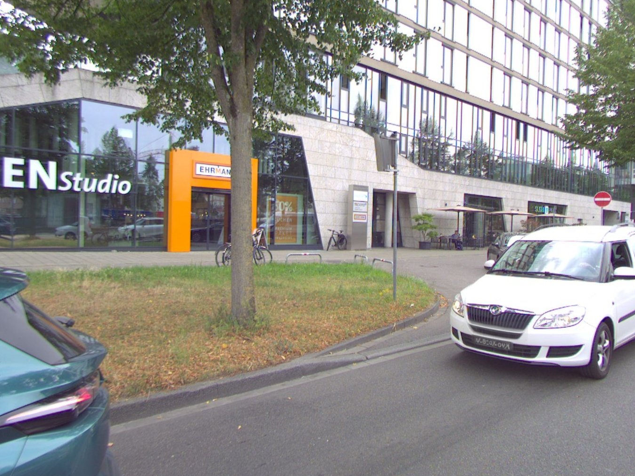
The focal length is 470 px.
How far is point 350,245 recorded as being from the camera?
24906 millimetres

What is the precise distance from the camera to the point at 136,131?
708 inches

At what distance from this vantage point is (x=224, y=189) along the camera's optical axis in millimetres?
20476

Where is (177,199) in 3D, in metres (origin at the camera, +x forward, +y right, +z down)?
(18.72, -5.60, -1.50)

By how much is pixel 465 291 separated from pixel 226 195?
17222 mm

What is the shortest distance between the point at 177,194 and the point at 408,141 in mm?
15742

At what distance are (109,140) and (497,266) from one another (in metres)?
41.1

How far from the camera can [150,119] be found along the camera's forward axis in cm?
983

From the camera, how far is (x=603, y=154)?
2220 cm

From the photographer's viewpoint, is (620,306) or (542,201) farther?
(542,201)

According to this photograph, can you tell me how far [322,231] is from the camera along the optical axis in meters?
24.3

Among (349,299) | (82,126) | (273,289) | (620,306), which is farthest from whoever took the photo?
(82,126)

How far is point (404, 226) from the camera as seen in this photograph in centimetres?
3096

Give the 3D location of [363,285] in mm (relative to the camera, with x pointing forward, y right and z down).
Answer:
(10502, 1020, 1034)

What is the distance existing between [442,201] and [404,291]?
2269 cm

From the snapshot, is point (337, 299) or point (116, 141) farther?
point (116, 141)

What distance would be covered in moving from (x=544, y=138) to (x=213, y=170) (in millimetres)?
32671

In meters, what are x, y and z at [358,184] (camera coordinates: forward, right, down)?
(24.80, 2.20, -2.76)

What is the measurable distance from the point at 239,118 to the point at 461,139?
95.8 feet

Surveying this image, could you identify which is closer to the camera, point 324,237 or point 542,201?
point 324,237

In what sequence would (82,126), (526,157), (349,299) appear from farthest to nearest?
1. (526,157)
2. (82,126)
3. (349,299)

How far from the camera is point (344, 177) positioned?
82.6 feet

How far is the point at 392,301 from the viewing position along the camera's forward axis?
849 cm
